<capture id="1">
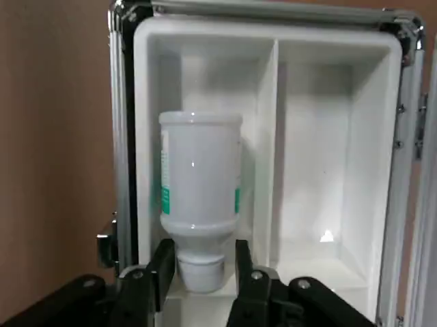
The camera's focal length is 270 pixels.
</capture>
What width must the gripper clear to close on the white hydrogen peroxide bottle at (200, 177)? The white hydrogen peroxide bottle at (200, 177): about 40 millimetres.
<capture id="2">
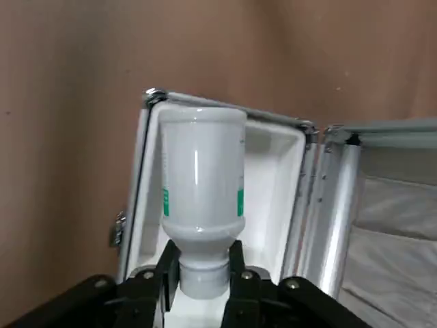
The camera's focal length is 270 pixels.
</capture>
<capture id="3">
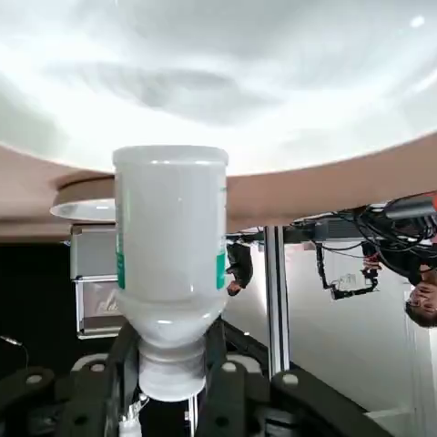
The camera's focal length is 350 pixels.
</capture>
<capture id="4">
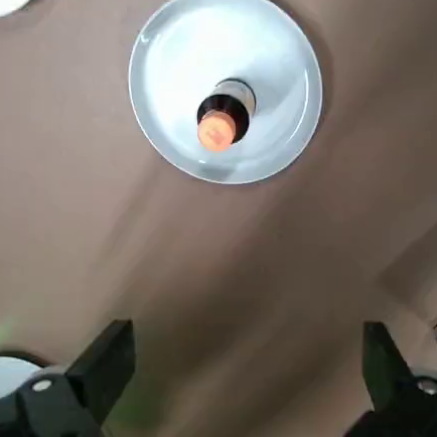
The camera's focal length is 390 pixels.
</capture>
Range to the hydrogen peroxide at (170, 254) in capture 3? I'd estimate 124 millimetres.
